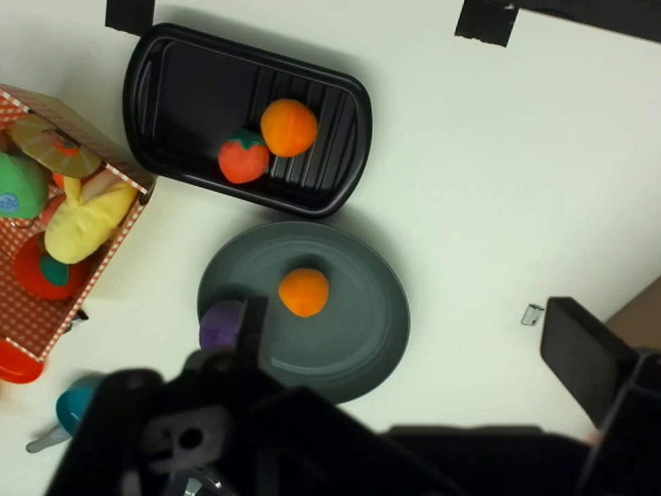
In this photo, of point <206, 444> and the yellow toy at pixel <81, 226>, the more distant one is the yellow toy at pixel <81, 226>.
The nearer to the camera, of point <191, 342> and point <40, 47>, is point <40, 47>.
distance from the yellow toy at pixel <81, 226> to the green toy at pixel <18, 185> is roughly 7.8 cm
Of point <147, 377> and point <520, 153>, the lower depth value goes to point <147, 377>.
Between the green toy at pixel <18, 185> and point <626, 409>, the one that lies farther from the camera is the green toy at pixel <18, 185>.
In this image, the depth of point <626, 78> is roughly 48.7 cm.
